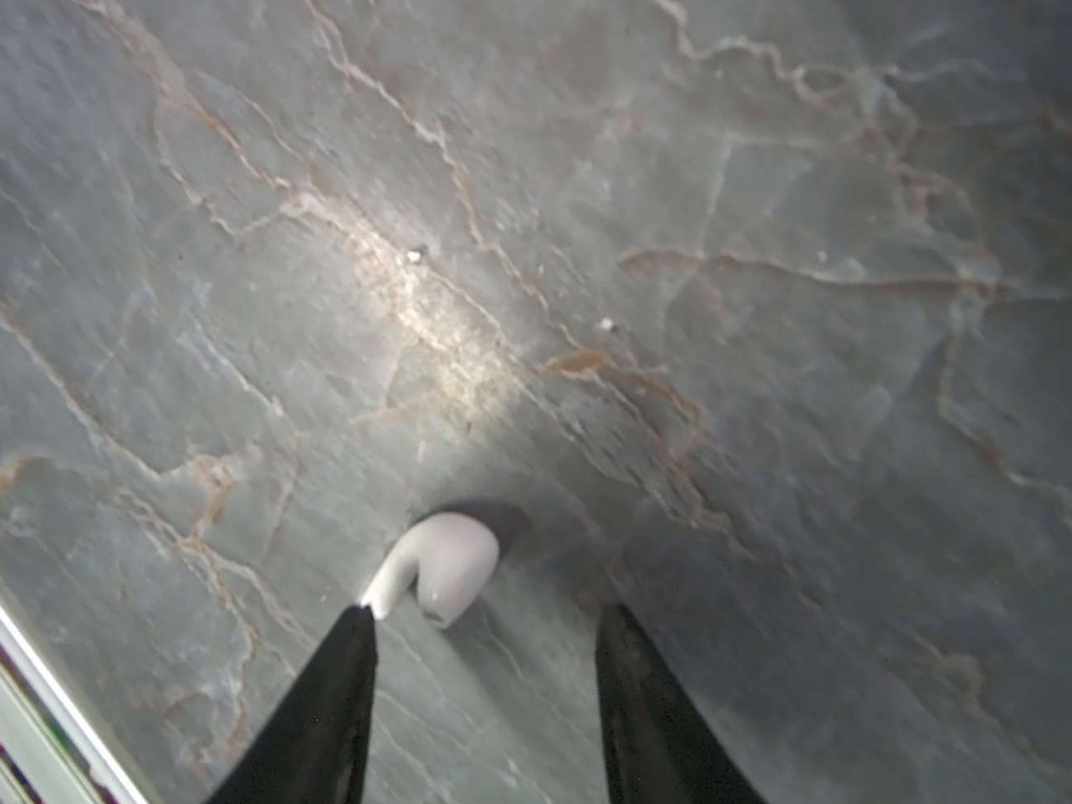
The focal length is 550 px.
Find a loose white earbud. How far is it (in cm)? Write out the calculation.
Position in the image: (442, 565)
Opposite edges: (392, 547), (474, 600)
Span in pixels = sqrt((474 - 392)^2 + (600 - 547)^2) = 98 px
Physical span: about 1.7 cm
Distance = focal length * physical span / span in pixels = 550 * 1.7 / 98 = 9.5 cm
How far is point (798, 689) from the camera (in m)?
0.088
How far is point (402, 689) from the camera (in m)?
0.113
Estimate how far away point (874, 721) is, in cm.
8.6
